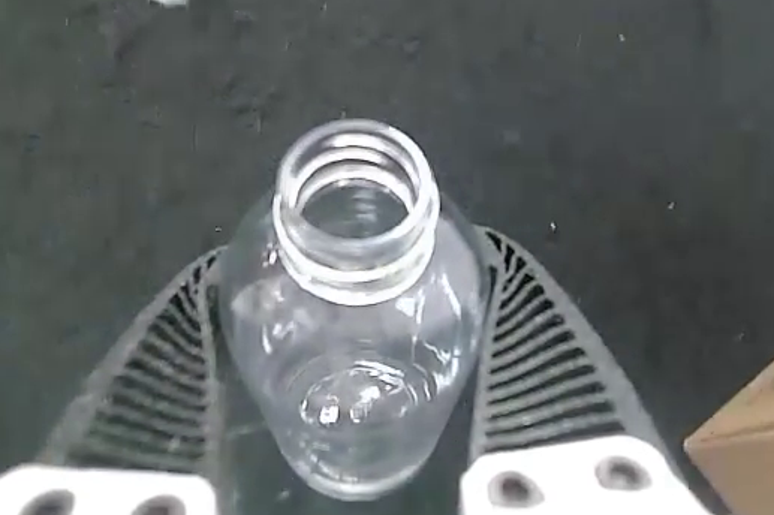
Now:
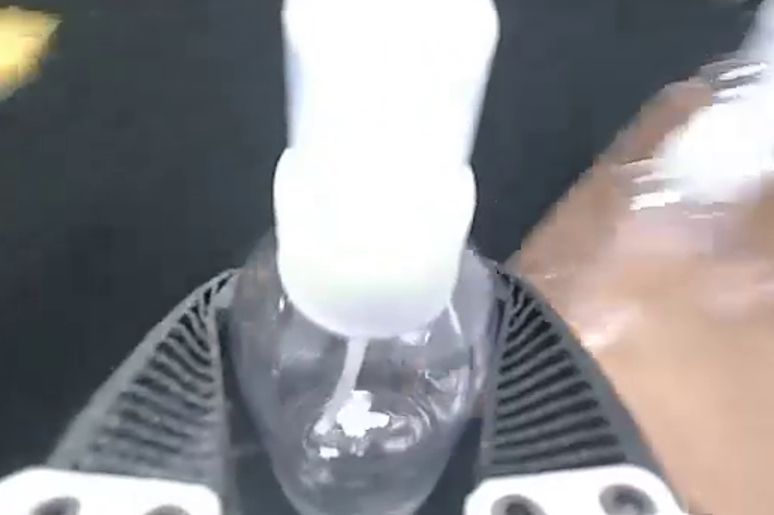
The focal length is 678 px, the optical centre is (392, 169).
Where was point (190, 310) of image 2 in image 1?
on the gripper
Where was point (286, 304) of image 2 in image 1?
moved
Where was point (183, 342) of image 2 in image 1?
on the gripper
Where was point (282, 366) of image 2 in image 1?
moved
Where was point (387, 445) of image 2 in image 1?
moved
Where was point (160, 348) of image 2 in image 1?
on the gripper
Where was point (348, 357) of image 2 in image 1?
moved
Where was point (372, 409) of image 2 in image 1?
moved
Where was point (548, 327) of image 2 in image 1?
on the gripper
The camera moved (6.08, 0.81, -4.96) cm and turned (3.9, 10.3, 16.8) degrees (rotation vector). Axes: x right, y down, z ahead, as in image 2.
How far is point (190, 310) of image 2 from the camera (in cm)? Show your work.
In image 1: it moves with the camera, so can't triangulate
Depth by eye ≈ 11.4 cm
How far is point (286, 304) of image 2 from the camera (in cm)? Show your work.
In image 1: it moved, so can't triangulate
Depth by eye ≈ 11.0 cm
